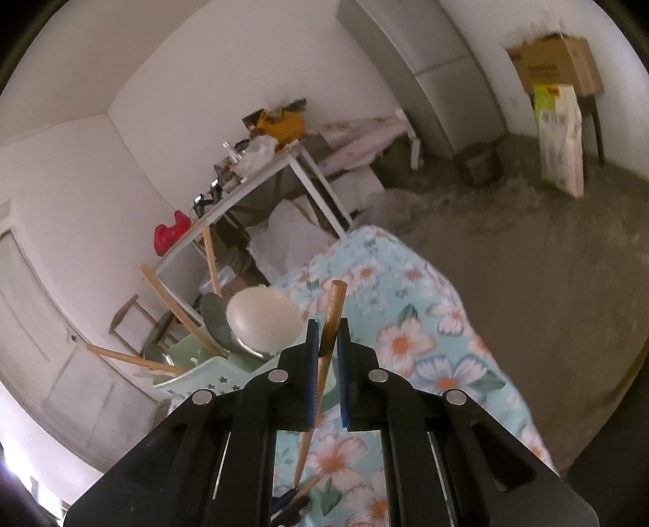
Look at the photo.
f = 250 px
[request] Distance of the white shelf table near (252, 182) from the lens in cm? Digits only.
[reply] 100.7
[request] Can you tell me which is farther away, the surface at (133, 153) or the surface at (286, 388)?
[reply] surface at (133, 153)
[request] How far off is the surface at (450, 84) from whoever took this picture in cm? Digits only.
[reply] 126.7
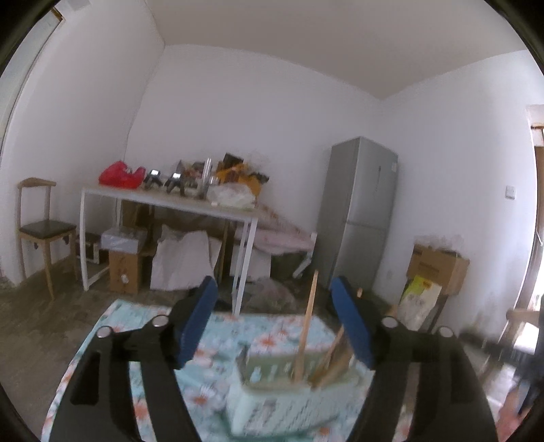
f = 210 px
[request] Distance of the surface at (264, 81) from the lens in cm? Digits only.
[reply] 209.5
[request] Can you tell me which is farther away, the white table near (163, 201) or the surface at (430, 186)?
[reply] surface at (430, 186)
[request] How far off is the surface at (105, 225) from whoever took this picture in cm? Digits only.
[reply] 170.8
